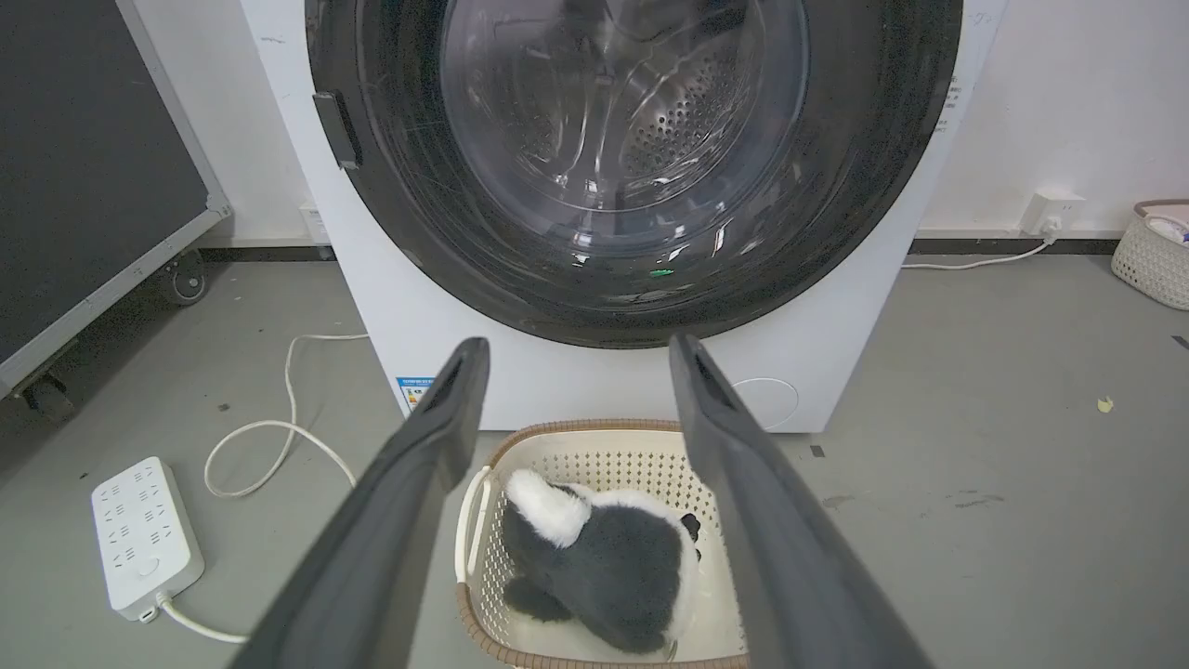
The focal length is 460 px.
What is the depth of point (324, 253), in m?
1.136
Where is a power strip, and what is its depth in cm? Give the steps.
Pixel: (154, 565)
Opposite edges: (101, 556), (189, 524)
Span in pixels = √((189 − 101)² + (556 − 524)²) = 94 px
True span ≈ 11.0 cm
Depth = focal length × true span / span in pixels = 460 × 11.0 / 94 = 53.8 cm
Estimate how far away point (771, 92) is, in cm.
39.8
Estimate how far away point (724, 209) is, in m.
0.448
